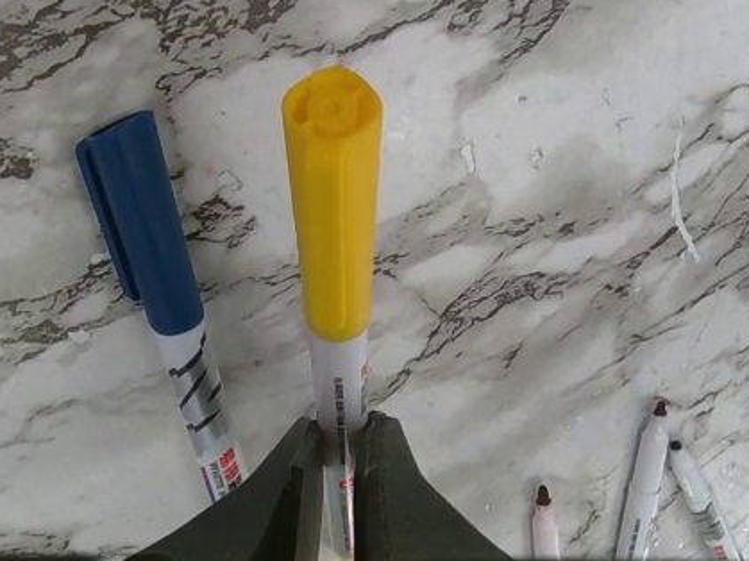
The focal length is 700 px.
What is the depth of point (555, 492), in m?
0.220
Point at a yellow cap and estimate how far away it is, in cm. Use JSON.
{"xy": [331, 111], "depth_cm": 8.3}
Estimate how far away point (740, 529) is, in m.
0.273
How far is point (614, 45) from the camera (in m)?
0.151
